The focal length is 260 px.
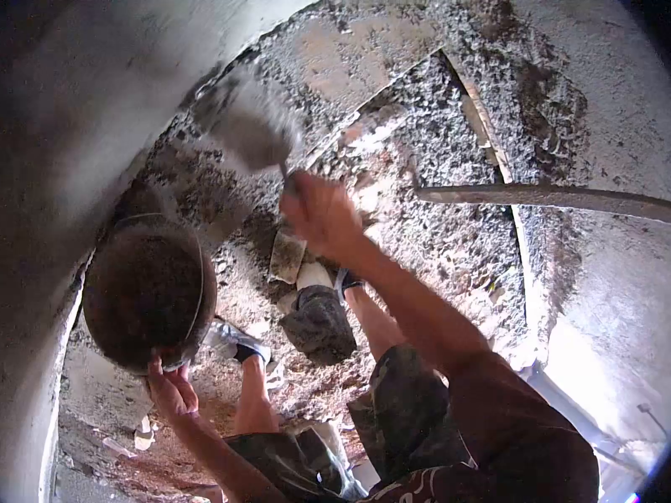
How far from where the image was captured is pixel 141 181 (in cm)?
38.7

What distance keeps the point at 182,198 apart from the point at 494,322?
5.141 feet

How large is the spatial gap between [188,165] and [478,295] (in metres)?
1.184

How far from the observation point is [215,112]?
0.842 ft

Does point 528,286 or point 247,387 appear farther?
point 528,286

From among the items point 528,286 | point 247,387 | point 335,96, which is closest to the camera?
point 335,96

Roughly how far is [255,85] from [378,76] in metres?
0.237

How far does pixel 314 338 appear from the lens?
46.7 cm

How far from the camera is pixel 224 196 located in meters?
0.460

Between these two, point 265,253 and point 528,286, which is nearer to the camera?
point 265,253

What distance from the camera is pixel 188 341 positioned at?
1.056ft

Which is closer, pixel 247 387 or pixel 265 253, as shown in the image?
pixel 247 387

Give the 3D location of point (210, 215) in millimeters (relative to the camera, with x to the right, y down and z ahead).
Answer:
(-246, -72, 464)

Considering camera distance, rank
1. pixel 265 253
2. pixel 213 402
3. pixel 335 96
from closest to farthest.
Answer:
pixel 335 96
pixel 265 253
pixel 213 402

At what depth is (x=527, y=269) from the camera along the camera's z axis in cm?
103.0

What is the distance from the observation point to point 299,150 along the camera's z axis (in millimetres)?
453

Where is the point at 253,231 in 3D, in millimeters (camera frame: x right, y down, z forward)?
(-196, -49, 596)

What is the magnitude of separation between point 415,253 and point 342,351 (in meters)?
0.485

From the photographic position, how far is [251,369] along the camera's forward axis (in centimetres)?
61.1

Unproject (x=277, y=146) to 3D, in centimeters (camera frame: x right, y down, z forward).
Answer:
(-7.5, -13.9, 31.6)

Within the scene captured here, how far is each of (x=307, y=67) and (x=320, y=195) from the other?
0.980 ft

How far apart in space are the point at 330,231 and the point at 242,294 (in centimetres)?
48.1

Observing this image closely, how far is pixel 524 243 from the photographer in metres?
0.890
